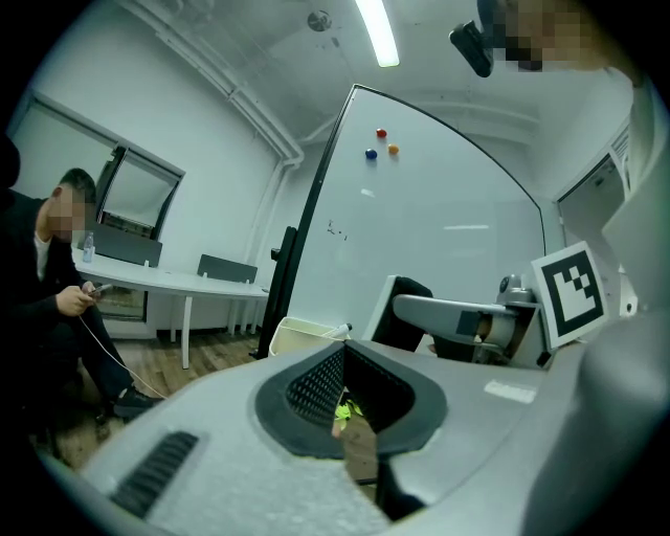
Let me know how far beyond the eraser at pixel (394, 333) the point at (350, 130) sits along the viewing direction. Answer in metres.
0.185m
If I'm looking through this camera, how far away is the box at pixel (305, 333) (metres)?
0.242m
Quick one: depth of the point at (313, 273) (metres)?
0.299m
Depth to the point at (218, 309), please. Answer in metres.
1.806m
